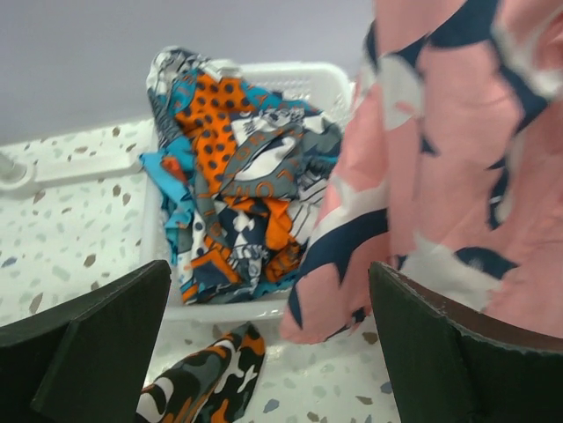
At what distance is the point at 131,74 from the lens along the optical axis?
1.713ft

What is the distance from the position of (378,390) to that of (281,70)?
43.7cm

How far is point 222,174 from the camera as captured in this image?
1.353ft

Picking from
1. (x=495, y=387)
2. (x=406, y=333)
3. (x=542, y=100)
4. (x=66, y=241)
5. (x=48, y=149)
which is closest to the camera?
(x=495, y=387)

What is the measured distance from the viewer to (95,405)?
0.090 m

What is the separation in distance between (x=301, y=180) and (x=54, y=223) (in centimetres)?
37.4

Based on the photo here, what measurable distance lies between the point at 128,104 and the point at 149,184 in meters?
0.250

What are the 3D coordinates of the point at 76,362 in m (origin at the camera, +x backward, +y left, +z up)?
(-0.081, 0.051, -0.036)

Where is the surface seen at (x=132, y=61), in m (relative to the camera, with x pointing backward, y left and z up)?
(-0.505, 0.230, 0.227)

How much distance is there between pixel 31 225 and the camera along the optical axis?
493mm

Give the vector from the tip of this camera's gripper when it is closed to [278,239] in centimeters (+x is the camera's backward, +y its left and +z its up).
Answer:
(-23.5, 0.2, -0.3)

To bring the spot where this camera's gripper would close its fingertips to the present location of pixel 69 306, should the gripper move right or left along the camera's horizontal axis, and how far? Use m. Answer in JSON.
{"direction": "left", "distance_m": 0.052}

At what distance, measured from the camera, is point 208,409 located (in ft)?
1.166

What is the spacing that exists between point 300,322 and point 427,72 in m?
0.205

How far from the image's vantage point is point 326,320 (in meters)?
0.282

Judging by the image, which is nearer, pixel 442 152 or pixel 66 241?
pixel 442 152

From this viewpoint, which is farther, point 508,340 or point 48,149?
point 48,149

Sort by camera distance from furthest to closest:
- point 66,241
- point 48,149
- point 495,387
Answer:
point 48,149 > point 66,241 > point 495,387

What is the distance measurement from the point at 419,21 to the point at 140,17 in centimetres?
43.0

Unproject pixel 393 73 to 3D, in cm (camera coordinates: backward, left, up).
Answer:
(-17.6, -5.5, 7.3)

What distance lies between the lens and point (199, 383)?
212 millimetres

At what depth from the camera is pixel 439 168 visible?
0.171 meters

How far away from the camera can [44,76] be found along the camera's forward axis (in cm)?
49.9

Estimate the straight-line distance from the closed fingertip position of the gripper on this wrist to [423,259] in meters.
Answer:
0.101

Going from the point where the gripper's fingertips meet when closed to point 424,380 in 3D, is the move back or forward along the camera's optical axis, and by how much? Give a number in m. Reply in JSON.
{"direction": "back", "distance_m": 0.056}

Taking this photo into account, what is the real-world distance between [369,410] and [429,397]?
13.58 inches

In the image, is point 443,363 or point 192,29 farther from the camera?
point 192,29
